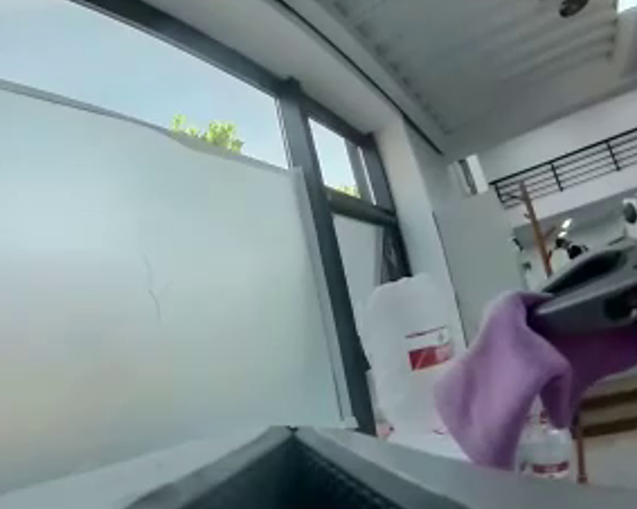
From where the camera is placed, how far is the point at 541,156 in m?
5.733

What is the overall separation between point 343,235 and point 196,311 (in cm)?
108.8

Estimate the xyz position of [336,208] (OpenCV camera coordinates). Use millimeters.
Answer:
(102, -258, 1885)

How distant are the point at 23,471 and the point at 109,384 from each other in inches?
11.73

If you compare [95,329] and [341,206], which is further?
[341,206]

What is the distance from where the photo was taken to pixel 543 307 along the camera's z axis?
0.243m

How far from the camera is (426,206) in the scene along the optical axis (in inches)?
93.01

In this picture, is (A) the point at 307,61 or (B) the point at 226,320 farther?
(A) the point at 307,61

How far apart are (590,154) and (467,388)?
7.419 metres

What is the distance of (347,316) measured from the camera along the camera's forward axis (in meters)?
1.585

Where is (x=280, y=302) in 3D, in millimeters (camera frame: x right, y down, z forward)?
(-153, 197, 1355)

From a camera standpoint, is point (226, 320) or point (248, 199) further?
point (248, 199)

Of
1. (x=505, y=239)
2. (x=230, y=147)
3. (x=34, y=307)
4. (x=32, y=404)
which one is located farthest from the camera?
(x=505, y=239)

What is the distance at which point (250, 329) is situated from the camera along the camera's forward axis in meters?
1.186

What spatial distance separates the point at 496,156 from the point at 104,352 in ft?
23.249

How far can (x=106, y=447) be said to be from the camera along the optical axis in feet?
2.245

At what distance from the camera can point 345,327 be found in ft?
5.141

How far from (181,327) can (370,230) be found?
1.552m

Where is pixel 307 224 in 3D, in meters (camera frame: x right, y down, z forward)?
(-0.054, -0.148, 1.645)

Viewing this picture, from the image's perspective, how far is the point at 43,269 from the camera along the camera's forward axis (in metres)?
0.689

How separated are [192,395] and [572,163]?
7.313 m

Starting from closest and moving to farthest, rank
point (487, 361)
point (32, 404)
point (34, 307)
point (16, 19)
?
1. point (487, 361)
2. point (32, 404)
3. point (34, 307)
4. point (16, 19)

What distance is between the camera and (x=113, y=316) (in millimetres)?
808
